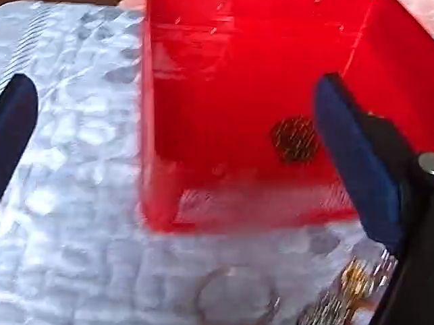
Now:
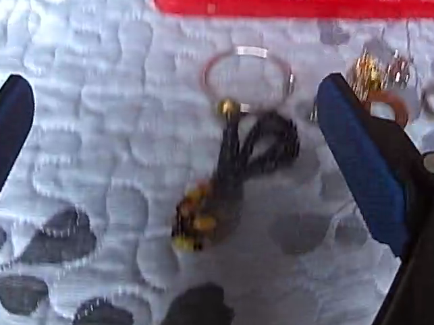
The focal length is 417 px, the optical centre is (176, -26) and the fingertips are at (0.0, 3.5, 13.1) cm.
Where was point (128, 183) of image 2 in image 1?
out of view
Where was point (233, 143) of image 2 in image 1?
out of view
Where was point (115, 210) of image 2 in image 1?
out of view
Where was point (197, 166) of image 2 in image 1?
out of view
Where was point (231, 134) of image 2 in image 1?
out of view
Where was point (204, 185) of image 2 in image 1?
out of view
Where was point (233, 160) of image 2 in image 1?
out of view
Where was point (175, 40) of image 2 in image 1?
[164, 262]
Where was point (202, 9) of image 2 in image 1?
[191, 228]
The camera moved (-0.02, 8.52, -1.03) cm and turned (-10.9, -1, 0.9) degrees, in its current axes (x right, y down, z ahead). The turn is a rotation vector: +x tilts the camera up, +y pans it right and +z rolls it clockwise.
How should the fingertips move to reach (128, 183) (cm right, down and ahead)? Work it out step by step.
In image 1: out of view, so can't triangulate
Depth by eye ≈ 15.9 cm
Right of the camera ≈ -2.0 cm
Down from the camera ≈ 8.8 cm
From the fingertips = (right, down, depth) - fingertips = (-2.0, 8.8, 15.9) - (0.0, 3.5, 13.1) = (-2.0, 5.3, 2.8) cm
Between the fingers? no
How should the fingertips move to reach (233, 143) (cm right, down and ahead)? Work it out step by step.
In image 1: out of view, so can't triangulate
Depth by eye ≈ 17.1 cm
Right of the camera ≈ 2.5 cm
Down from the camera ≈ 7.4 cm
From the fingertips = (right, down, depth) - fingertips = (2.5, 7.4, 17.1) - (0.0, 3.5, 13.1) = (2.5, 3.9, 4.0) cm
Between the fingers? no
